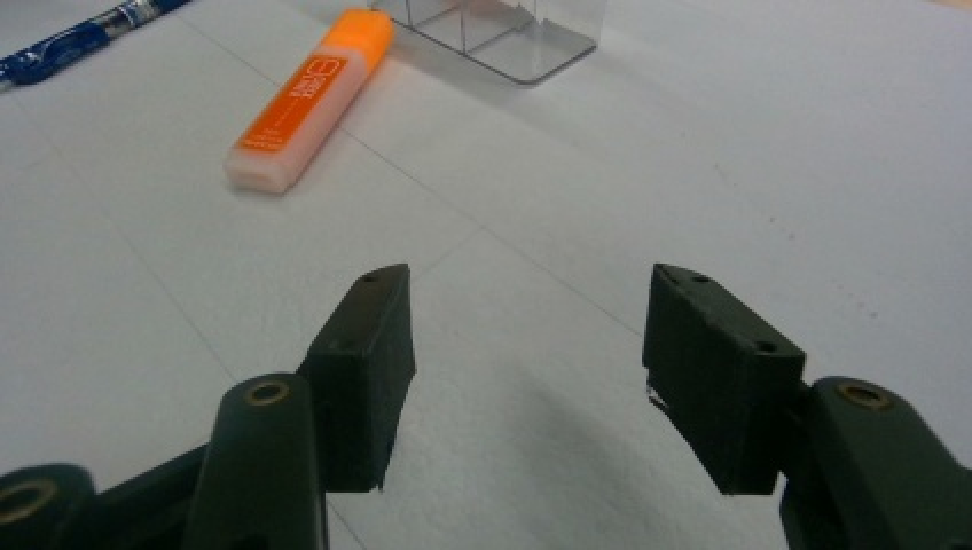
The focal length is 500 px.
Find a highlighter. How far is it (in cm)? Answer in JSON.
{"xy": [271, 154], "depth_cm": 18.3}
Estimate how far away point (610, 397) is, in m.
0.140
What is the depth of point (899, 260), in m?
0.169
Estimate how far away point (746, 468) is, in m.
0.072
